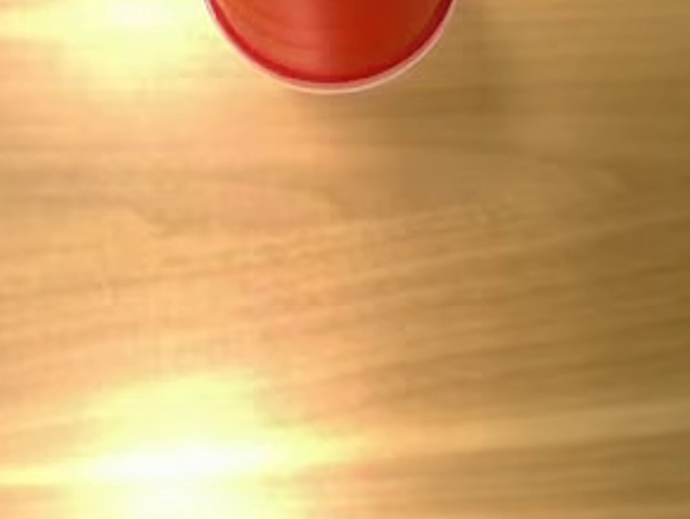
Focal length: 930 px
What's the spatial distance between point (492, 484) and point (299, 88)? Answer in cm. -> Somewhere around 15.9 centimeters.
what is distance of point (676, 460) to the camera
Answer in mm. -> Somewhere near 326 millimeters.
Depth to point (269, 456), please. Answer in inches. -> 13.1 inches from the camera.
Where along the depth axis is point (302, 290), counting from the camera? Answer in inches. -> The depth is 13.2 inches.
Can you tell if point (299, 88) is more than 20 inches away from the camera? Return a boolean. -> False
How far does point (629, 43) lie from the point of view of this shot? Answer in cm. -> That's 33.8 centimeters.
